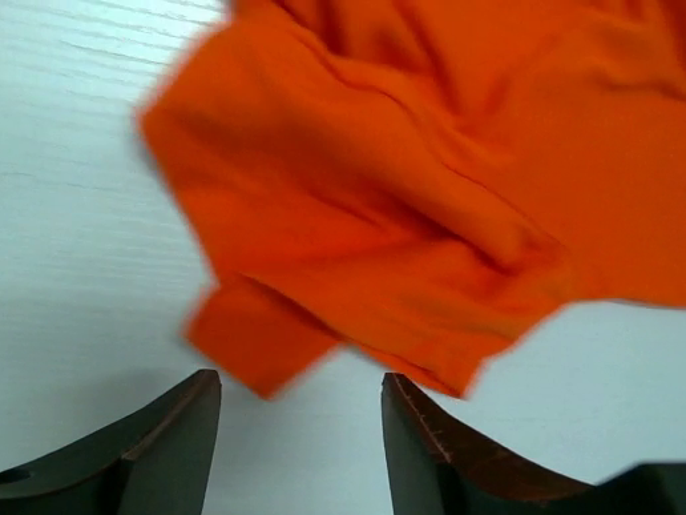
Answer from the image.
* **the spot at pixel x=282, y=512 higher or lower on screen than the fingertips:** lower
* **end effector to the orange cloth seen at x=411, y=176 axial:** 7.9 centimetres
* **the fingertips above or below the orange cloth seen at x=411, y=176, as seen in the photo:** below
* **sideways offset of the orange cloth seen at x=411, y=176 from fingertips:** 3.9 centimetres right
